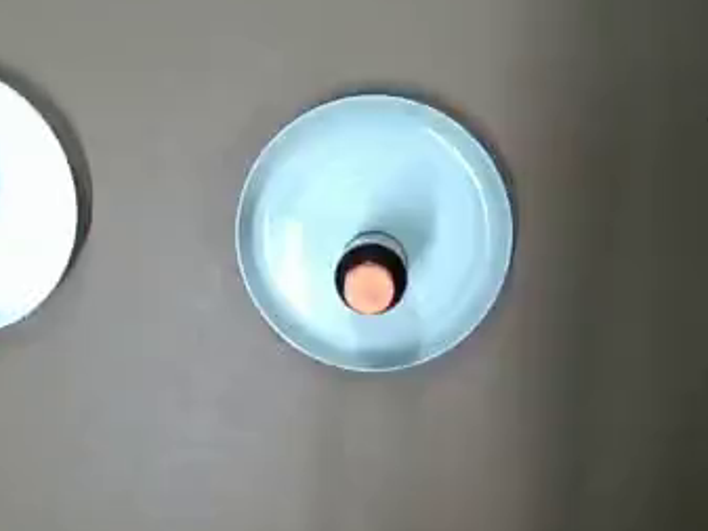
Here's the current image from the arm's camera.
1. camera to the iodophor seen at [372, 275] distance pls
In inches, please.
around 18.5 inches
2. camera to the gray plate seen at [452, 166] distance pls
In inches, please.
around 21.8 inches
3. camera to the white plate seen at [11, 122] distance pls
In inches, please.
around 21.7 inches
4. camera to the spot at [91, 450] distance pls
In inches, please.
around 23.6 inches
